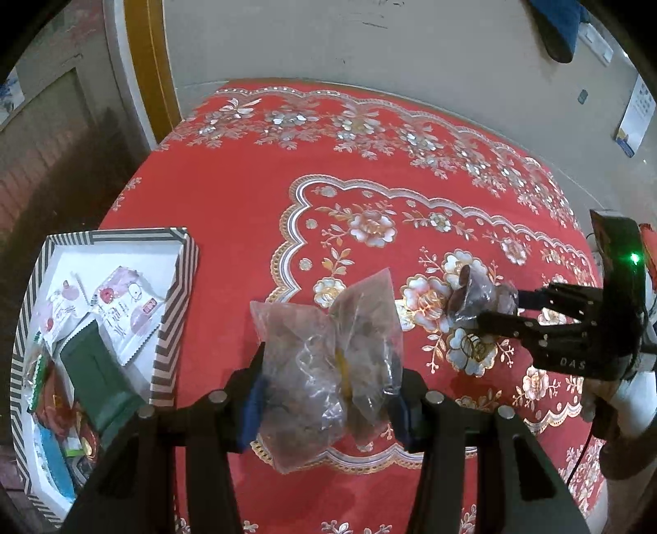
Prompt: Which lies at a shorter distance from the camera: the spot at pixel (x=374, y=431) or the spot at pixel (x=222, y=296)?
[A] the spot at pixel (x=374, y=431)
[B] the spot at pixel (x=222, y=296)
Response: [A]

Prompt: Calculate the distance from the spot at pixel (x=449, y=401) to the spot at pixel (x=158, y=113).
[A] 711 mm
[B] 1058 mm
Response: [A]

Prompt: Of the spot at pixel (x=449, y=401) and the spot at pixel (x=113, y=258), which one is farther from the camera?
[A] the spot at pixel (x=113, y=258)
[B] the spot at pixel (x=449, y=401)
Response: [A]

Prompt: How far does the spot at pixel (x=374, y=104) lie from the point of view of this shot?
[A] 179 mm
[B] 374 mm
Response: [B]

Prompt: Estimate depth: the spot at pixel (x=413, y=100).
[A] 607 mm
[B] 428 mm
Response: [B]

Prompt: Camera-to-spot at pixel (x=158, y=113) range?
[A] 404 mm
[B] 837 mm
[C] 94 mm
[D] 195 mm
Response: [A]

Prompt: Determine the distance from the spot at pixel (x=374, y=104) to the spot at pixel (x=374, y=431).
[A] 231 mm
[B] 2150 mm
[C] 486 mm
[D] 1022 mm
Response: [C]

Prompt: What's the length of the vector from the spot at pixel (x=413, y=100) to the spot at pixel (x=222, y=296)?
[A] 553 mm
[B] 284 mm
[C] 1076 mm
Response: [A]

